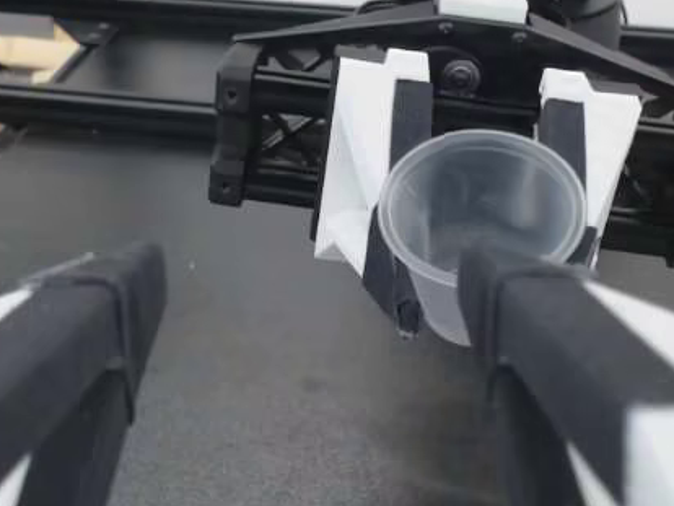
Question: Depth of the spot at pixel (601, 301) from the viewer? Answer in a sentence.
Answer: In this image, the depth of the spot at pixel (601, 301) is roughly 0.096 metres.

Question: At what distance from the camera does the spot at pixel (238, 91) appear? Answer in a sentence.
Answer: From the viewpoint of this photo, the spot at pixel (238, 91) is 0.307 metres away.

Question: Can you estimate how far the spot at pixel (303, 231) is from the spot at pixel (277, 274)? Answer in a sentence.
Answer: The distance from the spot at pixel (277, 274) to the spot at pixel (303, 231) is 0.044 metres.

